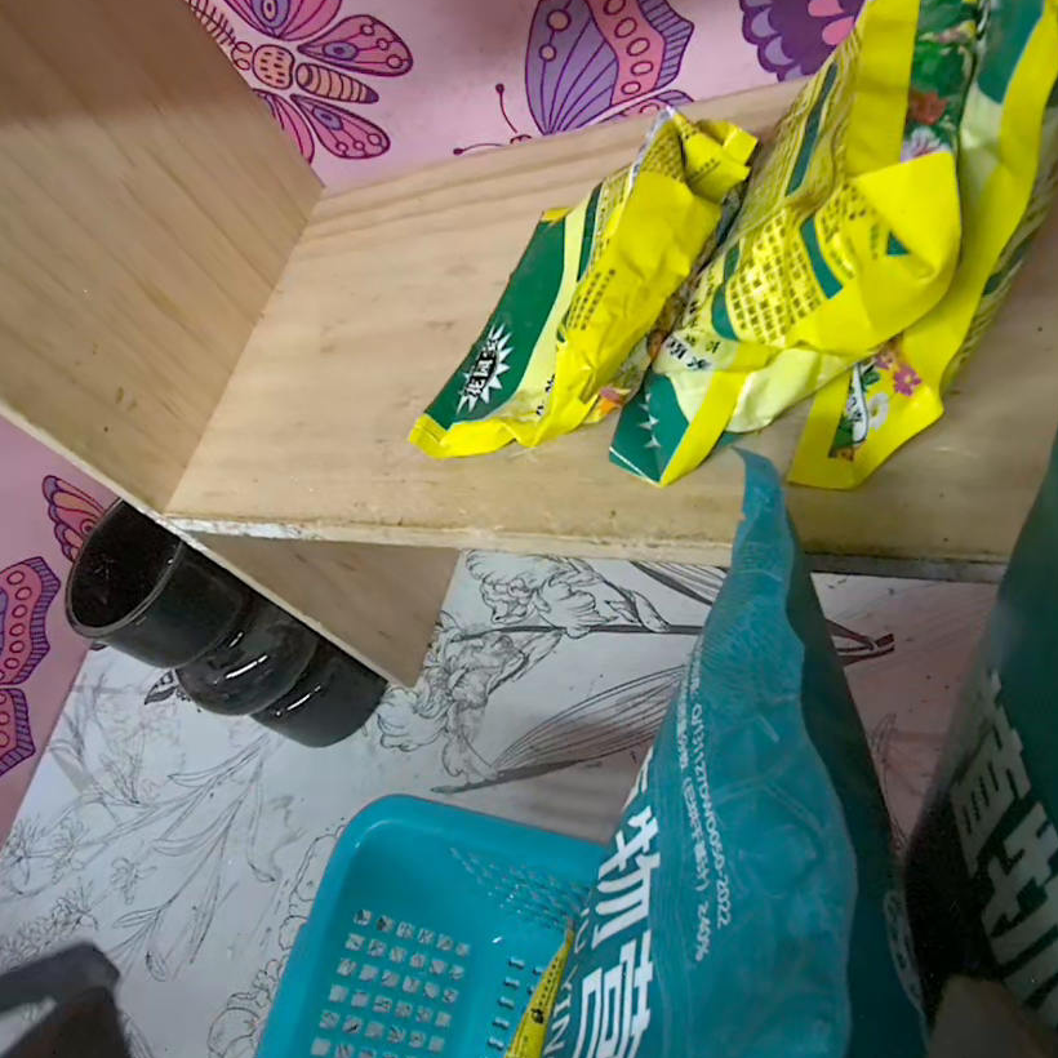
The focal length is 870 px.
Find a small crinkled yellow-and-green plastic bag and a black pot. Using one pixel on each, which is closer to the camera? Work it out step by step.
Small crinkled yellow-and-green plastic bag: pixel (561, 351), depth: about 25.3 cm
Black pot: pixel (158, 604), depth: about 44.6 cm
Comparison: 25.3 < 44.6
Closer: small crinkled yellow-and-green plastic bag
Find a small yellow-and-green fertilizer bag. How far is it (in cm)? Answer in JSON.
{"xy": [836, 254], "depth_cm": 18.0}
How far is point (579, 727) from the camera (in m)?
0.502
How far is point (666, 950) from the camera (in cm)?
20.0
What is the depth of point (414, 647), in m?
0.569
